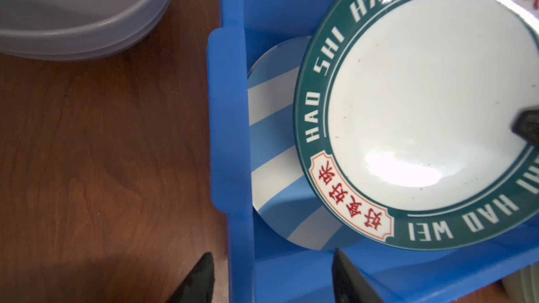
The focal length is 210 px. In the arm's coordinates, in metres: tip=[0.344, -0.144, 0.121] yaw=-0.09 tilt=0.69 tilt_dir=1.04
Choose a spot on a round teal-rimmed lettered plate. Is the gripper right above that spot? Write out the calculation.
Round teal-rimmed lettered plate: at (444, 43)
Where the gripper would land: (233, 217)
Gap right in the picture ≈ 0.122 m
Gap up in the picture ≈ 0.119 m
Picture right, in the arm's axes = (cos(yaw), sin(yaw)) = (cos(-0.09), sin(-0.09)) = (0.996, -0.090)
Picture up, in the arm's axes = (-sin(yaw), cos(yaw)) = (0.090, 0.996)
Move = gap right * picture right + gap up * picture up = 0.122 * (0.996, -0.090) + 0.119 * (0.090, 0.996) = (0.132, 0.108) m
New position = tip + move = (0.344, -0.144) + (0.132, 0.108) = (0.476, -0.036) m
Distance to move = sqrt(0.132^2 + 0.108^2) = 0.171 m
Lined up (within 0.02 m)? 0.171 >= 0.02, so no
